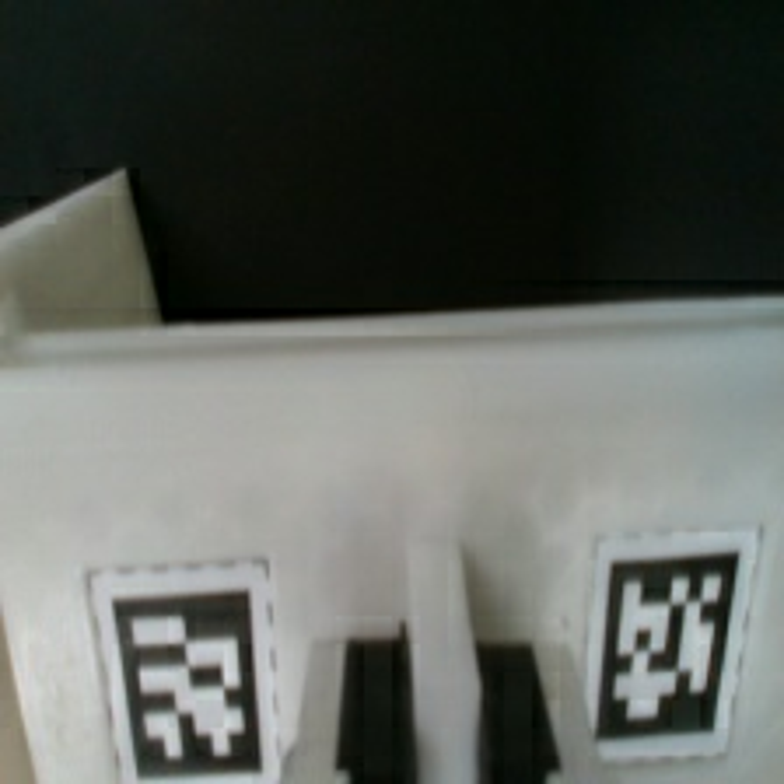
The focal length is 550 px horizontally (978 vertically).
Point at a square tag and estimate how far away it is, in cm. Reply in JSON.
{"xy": [190, 656], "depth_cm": 11.0}
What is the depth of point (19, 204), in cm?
12.7
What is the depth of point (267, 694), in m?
0.112
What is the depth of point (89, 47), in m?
0.121
